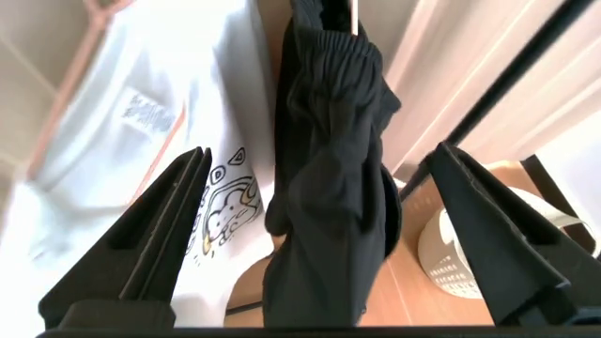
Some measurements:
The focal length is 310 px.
### Depth to point (124, 186), please.
about 24.4cm

### In the actual world, point (473, 298) is how far from point (424, 84)?
about 82.8cm

### Is point (424, 84) further back in the scene than point (107, 183)? Reply YES or NO.
YES

### Is point (473, 298) more than 56cm from where the picture was taken? Reply YES or NO.
YES

### I want to know how far point (423, 230) is from the camera.
about 127.4cm

### Tell me the distance between the camera and point (511, 150).
about 139.8cm

